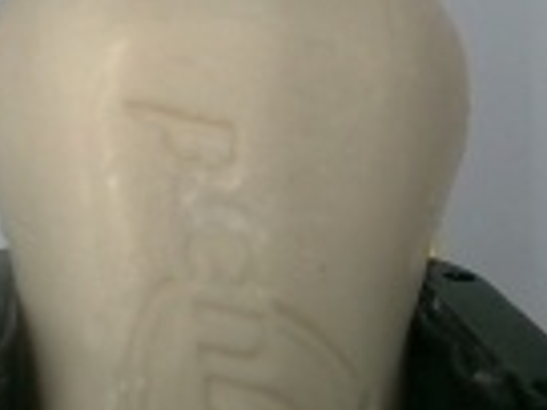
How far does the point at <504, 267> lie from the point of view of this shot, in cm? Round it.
Depth: 27 cm.
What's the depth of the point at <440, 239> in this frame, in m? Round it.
Estimated at 0.27 m.
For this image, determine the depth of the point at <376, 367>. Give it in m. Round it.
The camera is 0.08 m from the point at <376, 367>.
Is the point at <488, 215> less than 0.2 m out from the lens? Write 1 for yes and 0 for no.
0
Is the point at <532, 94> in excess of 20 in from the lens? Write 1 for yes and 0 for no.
0
